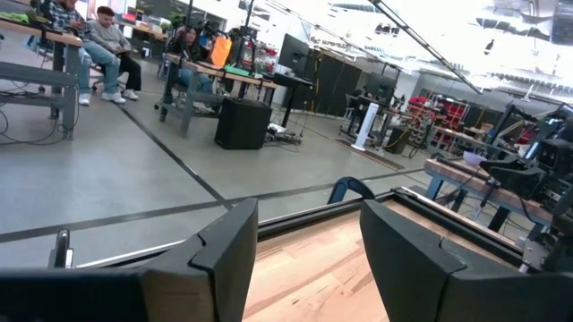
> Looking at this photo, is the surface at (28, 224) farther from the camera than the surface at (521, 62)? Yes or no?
No.
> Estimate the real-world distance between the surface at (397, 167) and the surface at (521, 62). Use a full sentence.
The distance of the surface at (397, 167) from the surface at (521, 62) is about 2.60 m.
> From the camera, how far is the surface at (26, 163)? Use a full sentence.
Looking through the camera, the surface at (26, 163) is about 1.89 m away.
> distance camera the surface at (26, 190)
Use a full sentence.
Along the camera's viewing axis, the surface at (26, 190) is 1.65 m out.
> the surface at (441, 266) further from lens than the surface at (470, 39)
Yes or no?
No.
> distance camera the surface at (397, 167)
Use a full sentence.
The surface at (397, 167) has a depth from the camera of 4.36 m.
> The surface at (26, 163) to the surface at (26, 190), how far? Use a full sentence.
From the surface at (26, 163) to the surface at (26, 190) it is 0.36 m.
